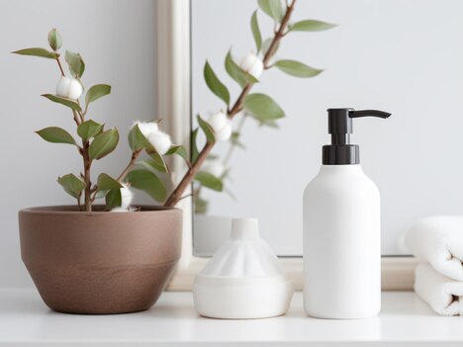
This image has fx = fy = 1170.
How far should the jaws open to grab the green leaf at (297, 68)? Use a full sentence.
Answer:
For the green leaf at (297, 68), the width is 16 millimeters.
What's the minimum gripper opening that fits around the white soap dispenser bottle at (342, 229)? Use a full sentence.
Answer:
The estimated width of the white soap dispenser bottle at (342, 229) is 68 millimeters.
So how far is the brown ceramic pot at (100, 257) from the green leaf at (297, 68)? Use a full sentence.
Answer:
In the real scene, the brown ceramic pot at (100, 257) and the green leaf at (297, 68) are separated by 298 millimeters, point to point.
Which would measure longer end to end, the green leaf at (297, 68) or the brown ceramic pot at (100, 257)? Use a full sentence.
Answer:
If the green leaf at (297, 68) and the brown ceramic pot at (100, 257) were placed side by side, the bigger would be the brown ceramic pot.
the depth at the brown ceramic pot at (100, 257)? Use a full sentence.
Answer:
Relative to the camera, the brown ceramic pot at (100, 257) sits at a depth of 1051 millimeters.
